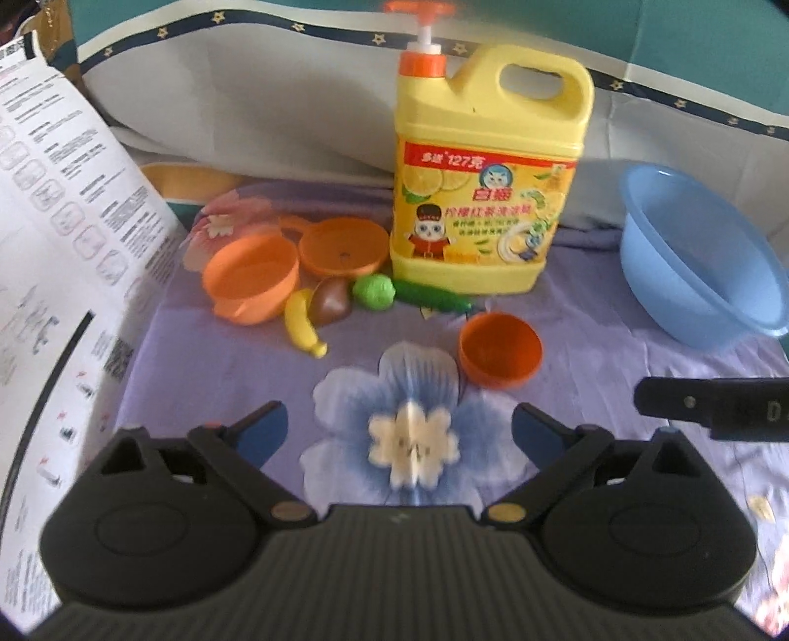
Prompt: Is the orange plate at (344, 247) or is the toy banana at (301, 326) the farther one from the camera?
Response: orange plate

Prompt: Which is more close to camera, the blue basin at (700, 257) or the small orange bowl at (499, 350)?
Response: small orange bowl

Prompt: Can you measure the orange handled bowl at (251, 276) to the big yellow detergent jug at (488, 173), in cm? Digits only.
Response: 23.7

